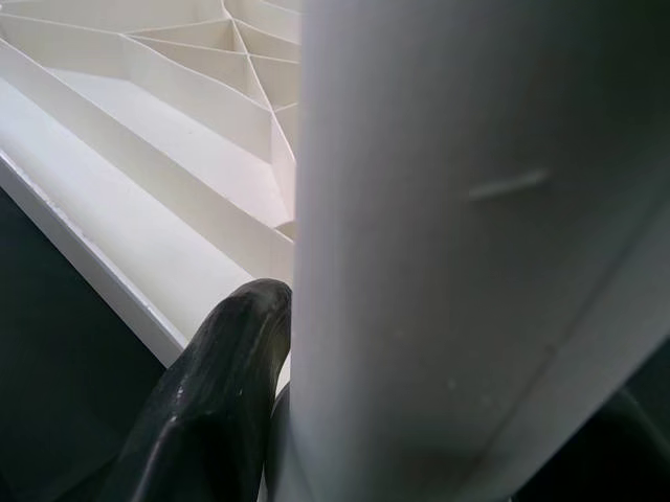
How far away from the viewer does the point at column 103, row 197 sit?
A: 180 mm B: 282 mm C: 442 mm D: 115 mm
A: 180 mm

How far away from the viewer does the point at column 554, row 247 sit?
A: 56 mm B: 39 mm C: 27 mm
A: 56 mm

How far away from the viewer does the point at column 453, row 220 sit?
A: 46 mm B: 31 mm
A: 46 mm

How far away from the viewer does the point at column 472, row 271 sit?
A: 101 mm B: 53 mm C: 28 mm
B: 53 mm

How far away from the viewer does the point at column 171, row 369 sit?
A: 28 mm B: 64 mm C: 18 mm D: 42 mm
B: 64 mm

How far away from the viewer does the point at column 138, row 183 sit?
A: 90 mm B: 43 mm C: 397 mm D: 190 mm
D: 190 mm

